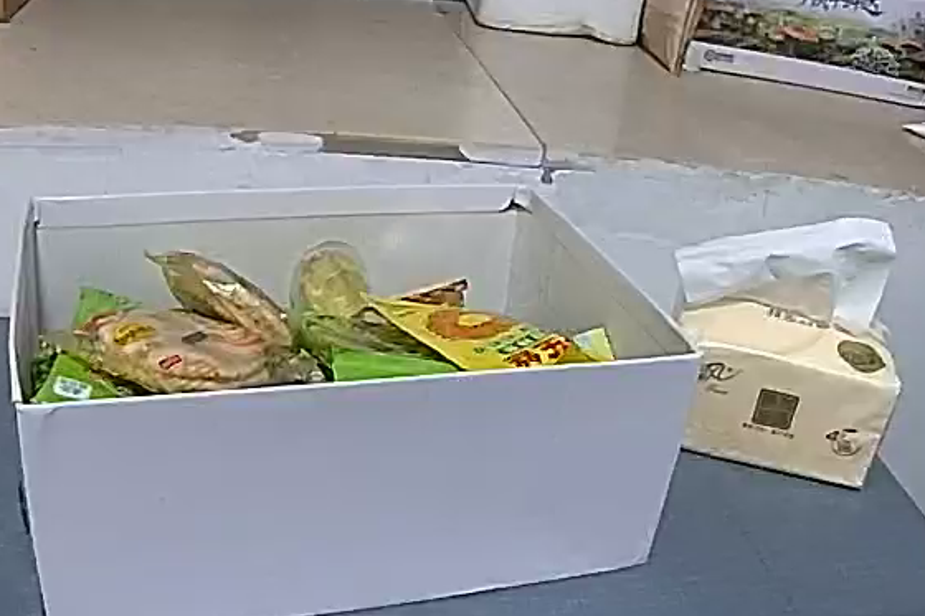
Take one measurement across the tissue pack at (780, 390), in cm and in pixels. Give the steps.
Physical size ≈ 9.1 cm
Endpoints: (764, 466), (798, 313)
Apparent size = √((798 - 764)² + (466 - 313)²) = 157 px
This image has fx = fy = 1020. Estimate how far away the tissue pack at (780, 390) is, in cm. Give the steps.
Distance = focal length × physical size / apparent size = 1020 × 9.1 / 157 = 59.1 cm
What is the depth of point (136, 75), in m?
0.69
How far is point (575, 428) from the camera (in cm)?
42.7
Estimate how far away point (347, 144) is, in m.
0.61
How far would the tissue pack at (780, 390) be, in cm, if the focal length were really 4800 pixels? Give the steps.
Distance = focal length × physical size / apparent size = 4800 × 9.1 / 157 = 278.2 cm
